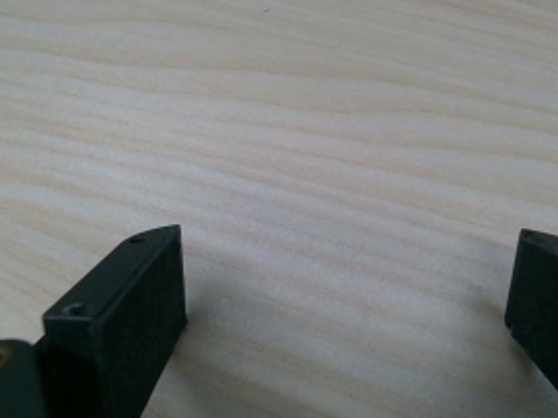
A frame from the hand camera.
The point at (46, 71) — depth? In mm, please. Approx. 148 millimeters
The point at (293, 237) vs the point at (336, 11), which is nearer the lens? The point at (293, 237)
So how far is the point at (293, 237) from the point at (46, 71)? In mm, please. Approx. 100 millimeters
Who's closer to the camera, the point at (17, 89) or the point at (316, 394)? The point at (316, 394)
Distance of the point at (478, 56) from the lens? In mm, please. Approx. 146 millimeters
